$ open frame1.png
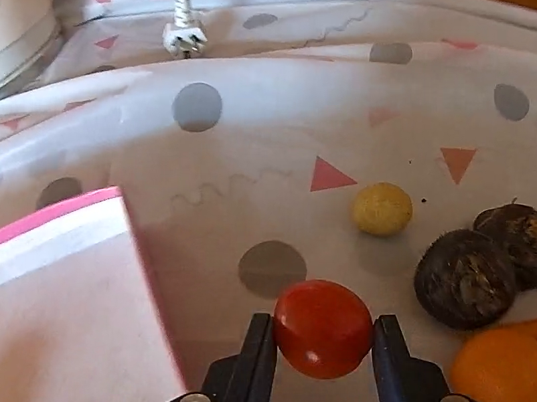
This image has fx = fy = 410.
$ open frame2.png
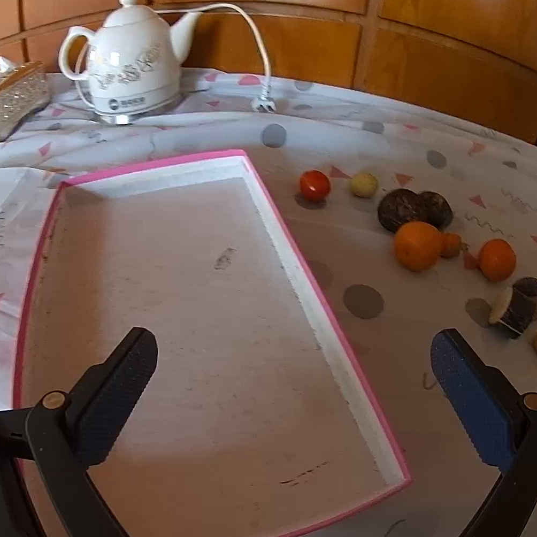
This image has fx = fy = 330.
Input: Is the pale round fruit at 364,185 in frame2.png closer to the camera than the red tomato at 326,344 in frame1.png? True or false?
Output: False
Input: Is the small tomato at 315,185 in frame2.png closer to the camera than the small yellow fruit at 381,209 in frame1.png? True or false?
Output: False
